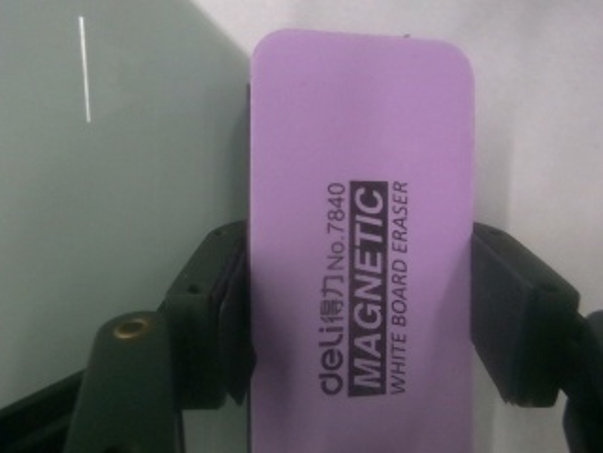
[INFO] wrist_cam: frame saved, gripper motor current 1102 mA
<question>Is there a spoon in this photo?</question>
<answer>No, there isn't.</answer>
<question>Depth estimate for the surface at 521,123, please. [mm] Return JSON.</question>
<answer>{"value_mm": 150}</answer>
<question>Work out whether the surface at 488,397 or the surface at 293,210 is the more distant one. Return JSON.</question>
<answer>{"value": "surface at 488,397"}</answer>
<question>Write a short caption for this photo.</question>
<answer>Purple whiteboard eraser between dark gripper fingers</answer>
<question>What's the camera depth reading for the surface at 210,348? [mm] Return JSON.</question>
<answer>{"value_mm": 65}</answer>
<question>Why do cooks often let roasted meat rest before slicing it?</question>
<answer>Resting helps the meat keep more of its juices when it is cut.</answer>
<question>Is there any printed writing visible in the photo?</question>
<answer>Yes, there is.</answer>
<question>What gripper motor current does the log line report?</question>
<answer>1102 mA</answer>
